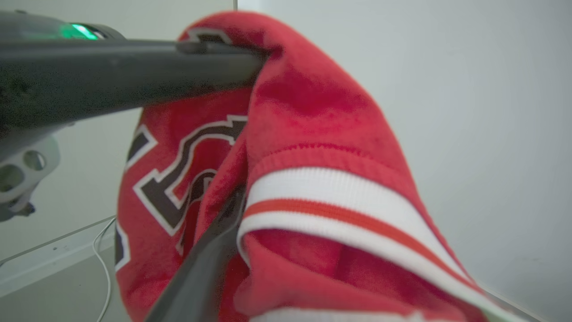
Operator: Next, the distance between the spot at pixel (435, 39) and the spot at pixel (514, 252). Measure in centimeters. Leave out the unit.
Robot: 55
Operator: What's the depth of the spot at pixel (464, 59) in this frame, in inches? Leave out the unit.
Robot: 18
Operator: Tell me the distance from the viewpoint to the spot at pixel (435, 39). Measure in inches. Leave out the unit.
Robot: 19
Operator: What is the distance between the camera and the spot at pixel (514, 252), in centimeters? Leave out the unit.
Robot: 50
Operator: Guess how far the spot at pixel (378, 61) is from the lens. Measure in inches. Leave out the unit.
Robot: 24
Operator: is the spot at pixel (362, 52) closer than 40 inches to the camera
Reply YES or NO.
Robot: YES
